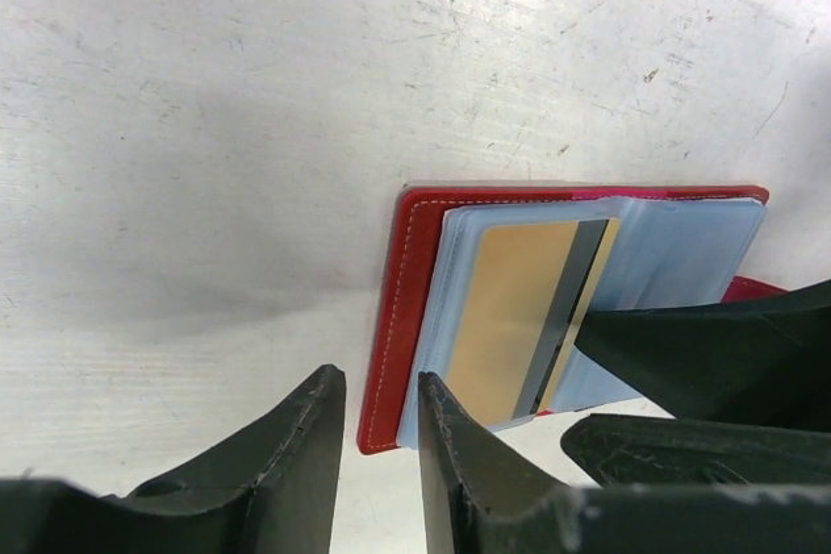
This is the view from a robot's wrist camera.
Q: What's the spacing between the jaw tips and the tan credit card in mm?
A: 69 mm
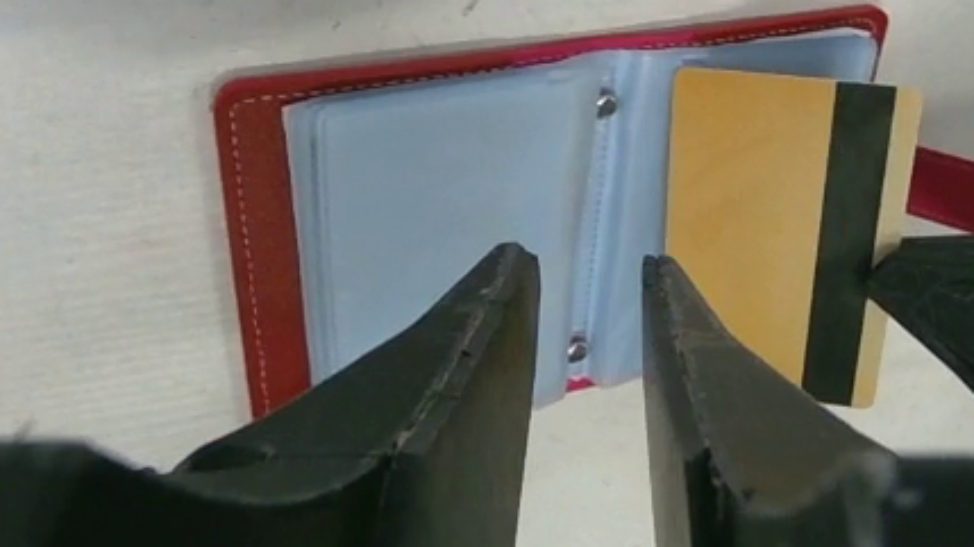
Q: What's the spacing between the jaw tips and the tan credit card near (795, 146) in mm?
A: 87 mm
